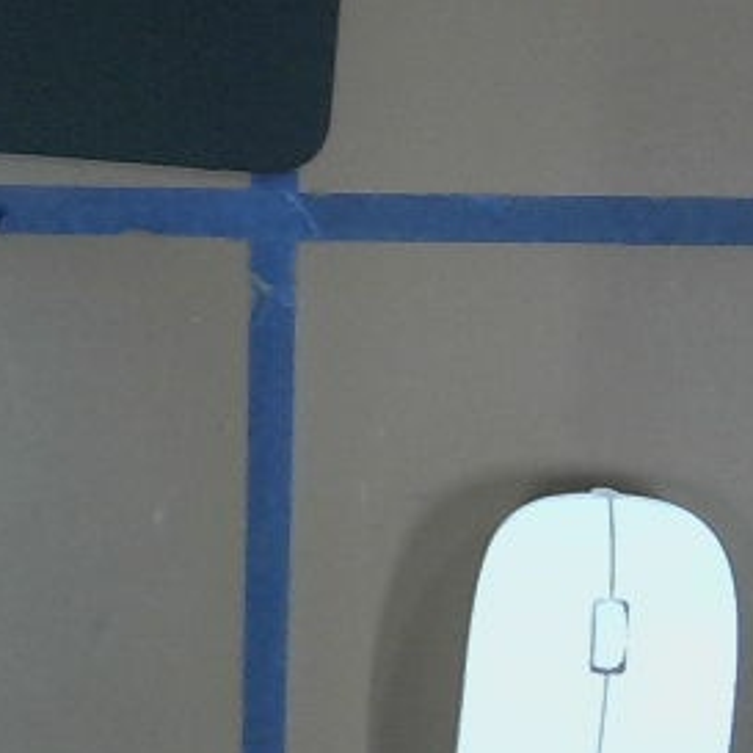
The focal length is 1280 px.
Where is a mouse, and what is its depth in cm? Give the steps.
Location: (599, 679)
Endpoints: (459, 712), (730, 742)
Size in pixels = sqrt((730 - 459)^2 + (742 - 712)^2) = 273 px
Real size: about 5.9 cm
Depth = focal length * real size / size in pixels = 1280 * 5.9 / 273 = 27.7 cm
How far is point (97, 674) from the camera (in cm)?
27.0
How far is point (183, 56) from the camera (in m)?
0.240
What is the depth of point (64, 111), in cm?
24.2
